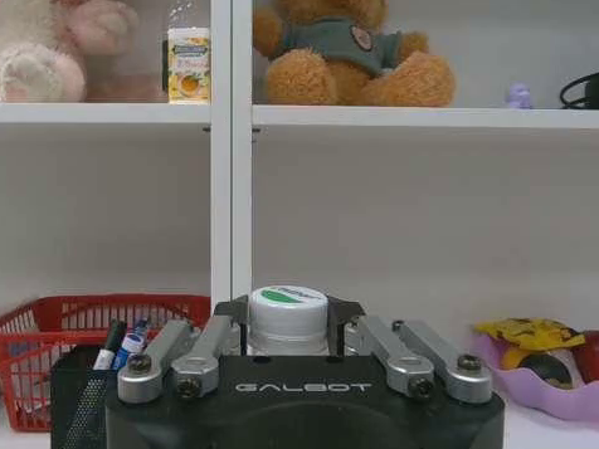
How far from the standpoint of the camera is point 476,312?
2.458 ft

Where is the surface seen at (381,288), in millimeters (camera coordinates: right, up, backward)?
(118, -92, -728)

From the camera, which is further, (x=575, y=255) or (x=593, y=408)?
(x=575, y=255)

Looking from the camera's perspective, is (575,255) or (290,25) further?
(575,255)

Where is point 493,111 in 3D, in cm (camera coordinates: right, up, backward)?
(18.4, 10.8, -47.7)

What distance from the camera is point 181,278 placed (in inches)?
27.12

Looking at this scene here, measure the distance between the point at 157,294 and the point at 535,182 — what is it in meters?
0.565

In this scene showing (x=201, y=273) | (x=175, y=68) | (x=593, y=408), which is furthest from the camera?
(x=201, y=273)

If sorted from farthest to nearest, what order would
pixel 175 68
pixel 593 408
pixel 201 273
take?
pixel 201 273 → pixel 593 408 → pixel 175 68

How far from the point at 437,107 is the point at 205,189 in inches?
12.94

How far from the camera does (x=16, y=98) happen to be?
17.26 inches

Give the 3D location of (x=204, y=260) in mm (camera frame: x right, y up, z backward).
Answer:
(-134, -51, -692)

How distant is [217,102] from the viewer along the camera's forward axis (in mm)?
444

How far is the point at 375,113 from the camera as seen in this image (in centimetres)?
46.3

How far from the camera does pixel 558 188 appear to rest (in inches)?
29.41

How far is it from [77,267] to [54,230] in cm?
5.9

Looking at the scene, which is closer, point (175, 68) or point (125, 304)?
point (175, 68)

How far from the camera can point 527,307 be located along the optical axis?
0.759m

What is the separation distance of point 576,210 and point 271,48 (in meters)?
0.511

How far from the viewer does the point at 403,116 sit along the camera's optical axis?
465 millimetres

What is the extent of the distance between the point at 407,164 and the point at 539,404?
0.340 m

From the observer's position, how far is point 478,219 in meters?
0.737

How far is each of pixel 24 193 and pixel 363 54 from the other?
0.484 m
